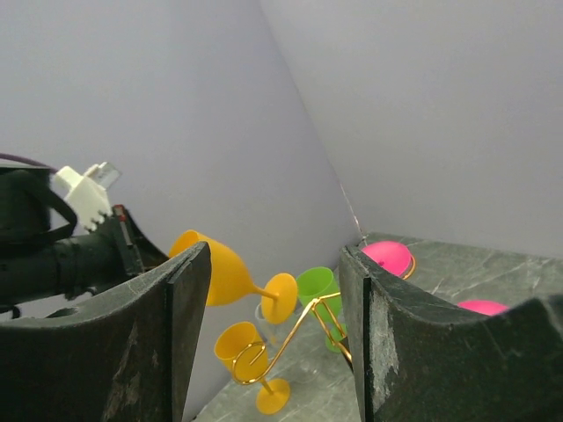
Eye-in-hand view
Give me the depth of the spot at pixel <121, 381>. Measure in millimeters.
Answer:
About 76 millimeters from the camera.
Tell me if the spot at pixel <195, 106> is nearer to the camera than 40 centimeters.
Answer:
No.
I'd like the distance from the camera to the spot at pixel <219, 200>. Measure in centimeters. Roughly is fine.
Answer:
77 centimeters.
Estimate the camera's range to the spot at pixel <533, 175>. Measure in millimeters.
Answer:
It's about 611 millimeters away.
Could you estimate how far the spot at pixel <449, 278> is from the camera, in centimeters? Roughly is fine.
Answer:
75 centimeters, roughly.
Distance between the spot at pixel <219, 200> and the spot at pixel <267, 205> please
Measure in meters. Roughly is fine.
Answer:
Somewhere around 0.13 meters.
